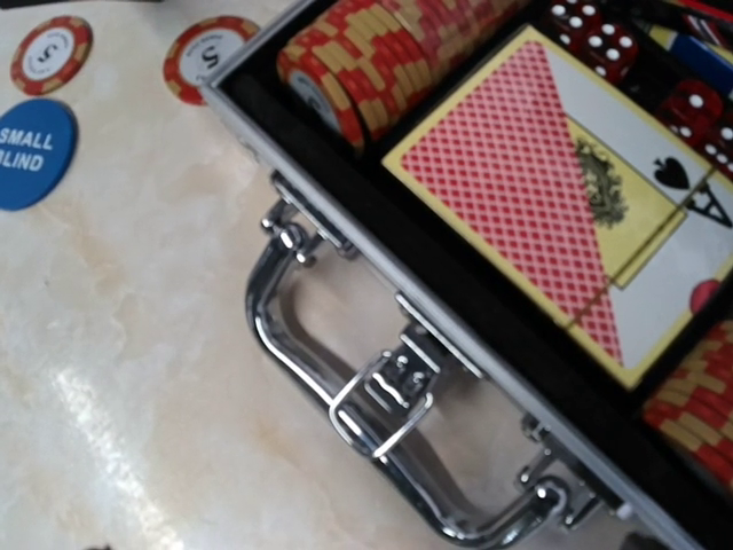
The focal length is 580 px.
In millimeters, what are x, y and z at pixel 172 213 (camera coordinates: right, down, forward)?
(-65, -21, 196)

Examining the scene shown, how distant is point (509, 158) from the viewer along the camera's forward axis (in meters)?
0.155

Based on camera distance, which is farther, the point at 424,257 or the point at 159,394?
the point at 159,394

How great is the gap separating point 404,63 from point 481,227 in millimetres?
50

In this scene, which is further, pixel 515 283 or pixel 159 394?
pixel 159 394

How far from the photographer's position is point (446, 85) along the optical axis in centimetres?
16.8

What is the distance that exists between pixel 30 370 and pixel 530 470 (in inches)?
6.60

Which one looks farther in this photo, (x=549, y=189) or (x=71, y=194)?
(x=71, y=194)

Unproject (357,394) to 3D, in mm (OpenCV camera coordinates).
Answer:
(-1, 32, 157)

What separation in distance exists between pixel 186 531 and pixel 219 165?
12.0 cm

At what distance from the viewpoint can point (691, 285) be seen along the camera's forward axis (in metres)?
0.138

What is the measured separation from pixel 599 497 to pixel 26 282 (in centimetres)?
19.9

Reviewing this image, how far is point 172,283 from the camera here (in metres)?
0.189

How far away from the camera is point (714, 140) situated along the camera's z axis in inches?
6.06

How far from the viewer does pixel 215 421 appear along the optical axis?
0.573 feet

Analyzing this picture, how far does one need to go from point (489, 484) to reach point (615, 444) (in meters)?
0.045

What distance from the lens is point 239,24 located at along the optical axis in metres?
0.211

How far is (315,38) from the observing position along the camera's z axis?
0.153 meters

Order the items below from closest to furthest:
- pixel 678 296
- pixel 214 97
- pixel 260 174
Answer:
pixel 678 296 → pixel 214 97 → pixel 260 174

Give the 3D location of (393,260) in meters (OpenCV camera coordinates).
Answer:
(0.008, -0.004, 0.146)

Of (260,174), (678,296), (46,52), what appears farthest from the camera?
(46,52)

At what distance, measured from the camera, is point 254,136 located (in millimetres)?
160

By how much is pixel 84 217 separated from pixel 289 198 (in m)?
0.093
